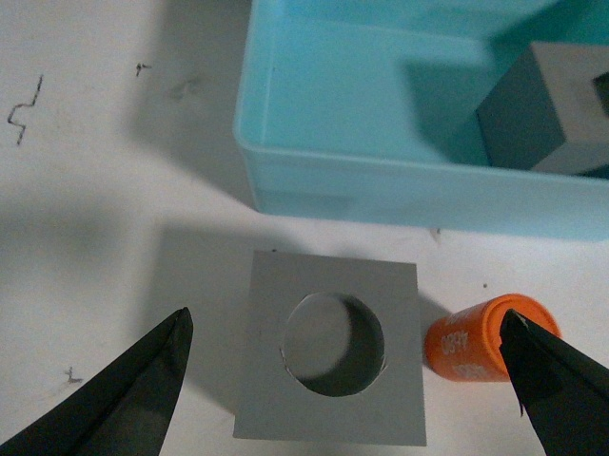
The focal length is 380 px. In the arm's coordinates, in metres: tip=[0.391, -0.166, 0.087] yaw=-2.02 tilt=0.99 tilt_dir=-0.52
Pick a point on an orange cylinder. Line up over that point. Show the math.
Orange cylinder: pixel (472, 344)
Where the gripper would land: (294, 363)
Gap right in the image ≈ 0.096 m
Gap up in the image ≈ 0.013 m
Image right, in the arm's axes = (cos(yaw), sin(yaw)) = (cos(-2.02), sin(-2.02)) = (-0.434, -0.901)
Image up, in the arm's axes = (-sin(yaw), cos(yaw)) = (0.901, -0.434)
Move = gap right × image right + gap up × image up = 0.096 × (-0.434, -0.901) + 0.013 × (0.901, -0.434) = (-0.030, -0.092) m
New position = tip + move = (0.391, -0.166) + (-0.030, -0.092) = (0.361, -0.258) m
Distance to move = √((-0.030)² + (-0.092)²) = 0.097 m
Already lined up (within 0.02 m)? 0.097 ≥ 0.02, so no
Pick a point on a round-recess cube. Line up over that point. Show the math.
Round-recess cube: pixel (276, 379)
Where the gripper would land: (294, 363)
Gap right in the image ≈ -0.009 m
Gap up in the image ≈ -0.009 m
Image right, in the arm's axes = (cos(yaw), sin(yaw)) = (cos(-2.02), sin(-2.02)) = (-0.434, -0.901)
Image up, in the arm's axes = (-sin(yaw), cos(yaw)) = (0.901, -0.434)
Move = gap right × image right + gap up × image up = -0.009 × (-0.434, -0.901) + (-0.009) × (0.901, -0.434) = (-0.004, 0.012) m
New position = tip + move = (0.391, -0.166) + (-0.004, 0.012) = (0.387, -0.154) m
Distance to move = √((-0.004)² + 0.012²) = 0.013 m
Already lined up (within 0.02 m)? 0.013 < 0.02, so yes
